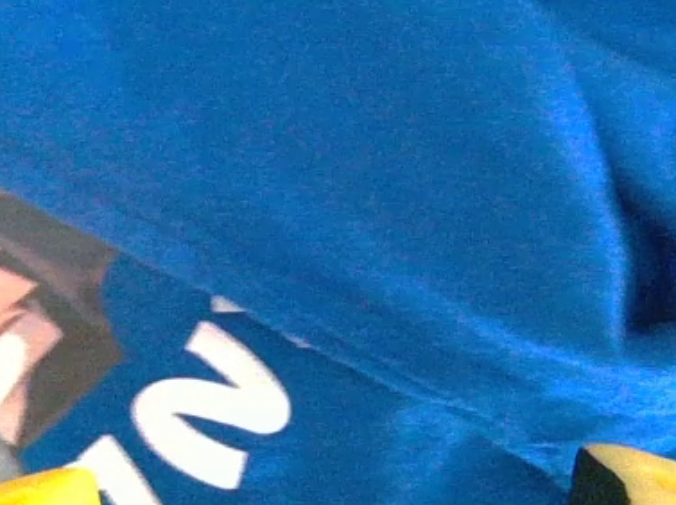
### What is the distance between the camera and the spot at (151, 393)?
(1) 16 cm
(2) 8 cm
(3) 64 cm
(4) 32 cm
1

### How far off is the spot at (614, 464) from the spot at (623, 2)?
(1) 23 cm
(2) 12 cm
2

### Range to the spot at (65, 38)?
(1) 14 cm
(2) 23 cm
1

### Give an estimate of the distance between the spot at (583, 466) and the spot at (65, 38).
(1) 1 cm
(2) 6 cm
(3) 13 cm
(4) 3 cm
3

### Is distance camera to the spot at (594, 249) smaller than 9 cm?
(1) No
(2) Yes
1

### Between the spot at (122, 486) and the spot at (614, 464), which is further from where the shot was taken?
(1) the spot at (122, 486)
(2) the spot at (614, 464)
1

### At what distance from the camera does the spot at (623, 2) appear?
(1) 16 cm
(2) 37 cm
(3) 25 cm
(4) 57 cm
1

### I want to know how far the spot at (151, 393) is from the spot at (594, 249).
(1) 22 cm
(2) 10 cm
2

